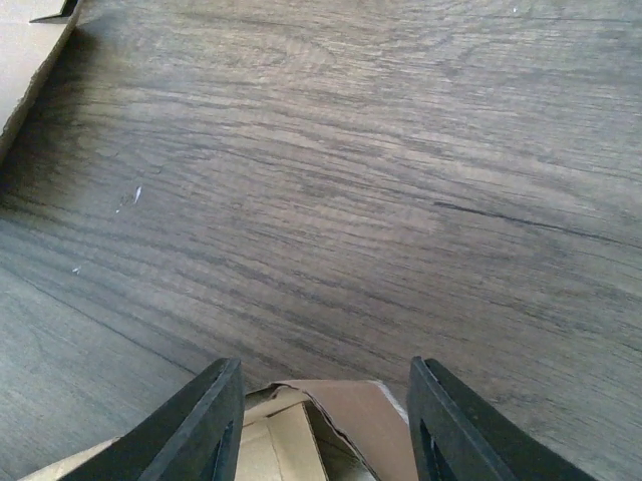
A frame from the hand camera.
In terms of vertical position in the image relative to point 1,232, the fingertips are further down.
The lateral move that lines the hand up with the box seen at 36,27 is 26.5 cm left.
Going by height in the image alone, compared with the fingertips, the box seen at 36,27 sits higher.
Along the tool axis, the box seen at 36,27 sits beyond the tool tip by 32.9 cm.
